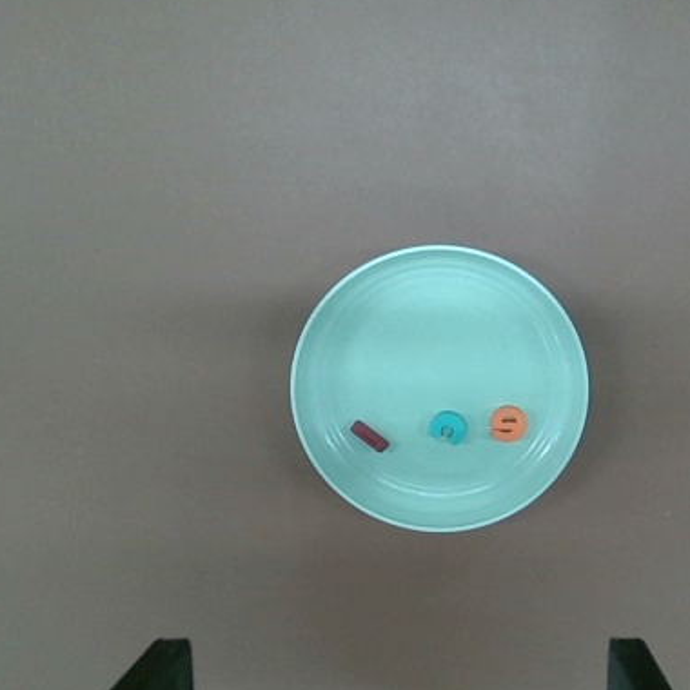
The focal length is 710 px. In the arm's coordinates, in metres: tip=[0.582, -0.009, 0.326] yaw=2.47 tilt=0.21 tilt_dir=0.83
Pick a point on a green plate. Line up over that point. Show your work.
Green plate: at (431, 329)
Where the gripper would land: (437, 336)
Gap right in the image: about -0.005 m
Gap up in the image: about 0.004 m
Image right, in the arm's axes = (cos(yaw), sin(yaw)) = (cos(2.47), sin(2.47)) = (-0.783, 0.622)
Image up, in the arm's axes = (-sin(yaw), cos(yaw)) = (-0.622, -0.783)
Move = gap right * image right + gap up * image up = -0.005 * (-0.783, 0.622) + 0.004 * (-0.622, -0.783) = (0.001, -0.006) m
Goal = tip + move = (0.582, -0.009) + (0.001, -0.006) = (0.583, -0.015) m
Length of the move = sqrt(0.001^2 + (-0.006)^2) = 0.006 m
Lined up to begin with (within 0.02 m)? 0.006 < 0.02, so yes
